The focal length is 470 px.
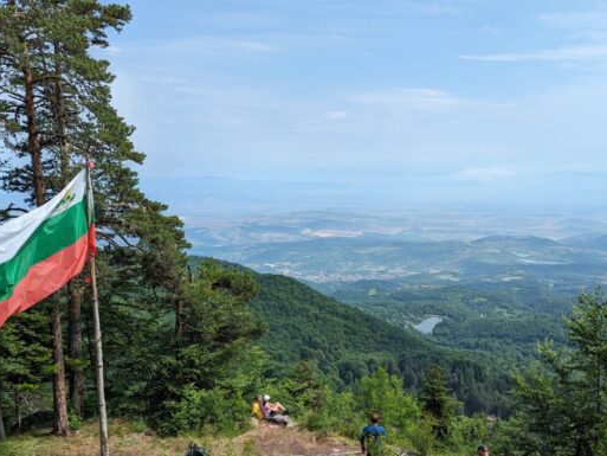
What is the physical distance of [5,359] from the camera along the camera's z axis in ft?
42.2

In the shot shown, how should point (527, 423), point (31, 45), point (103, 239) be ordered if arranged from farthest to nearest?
point (527, 423) → point (103, 239) → point (31, 45)

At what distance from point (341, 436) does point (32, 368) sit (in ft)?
30.8

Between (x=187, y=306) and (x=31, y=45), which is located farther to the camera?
(x=187, y=306)

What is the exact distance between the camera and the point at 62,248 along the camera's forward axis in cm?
761

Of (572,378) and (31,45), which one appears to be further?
(572,378)

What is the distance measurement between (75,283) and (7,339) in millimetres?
2203

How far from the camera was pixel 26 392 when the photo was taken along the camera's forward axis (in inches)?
637

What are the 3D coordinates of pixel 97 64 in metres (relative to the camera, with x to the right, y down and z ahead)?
(-5.08, -4.04, 11.85)

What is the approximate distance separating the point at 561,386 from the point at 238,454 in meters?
12.2

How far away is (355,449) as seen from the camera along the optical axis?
13.9 meters

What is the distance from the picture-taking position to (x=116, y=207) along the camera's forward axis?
557 inches

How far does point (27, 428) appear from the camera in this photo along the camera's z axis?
1525 centimetres

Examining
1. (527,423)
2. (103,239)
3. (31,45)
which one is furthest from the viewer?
(527,423)

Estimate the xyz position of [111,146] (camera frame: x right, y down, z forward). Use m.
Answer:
(-5.13, -2.19, 12.85)

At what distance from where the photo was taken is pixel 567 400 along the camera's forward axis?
639 inches

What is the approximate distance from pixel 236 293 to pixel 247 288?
630 millimetres

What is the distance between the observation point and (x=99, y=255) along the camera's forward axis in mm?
13846

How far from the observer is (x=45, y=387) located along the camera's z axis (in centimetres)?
2069

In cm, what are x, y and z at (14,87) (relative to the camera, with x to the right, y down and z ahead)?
(-721, -352, 1206)

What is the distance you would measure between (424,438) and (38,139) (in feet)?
46.4

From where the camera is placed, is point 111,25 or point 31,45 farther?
point 111,25

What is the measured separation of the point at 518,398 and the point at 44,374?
1625 centimetres
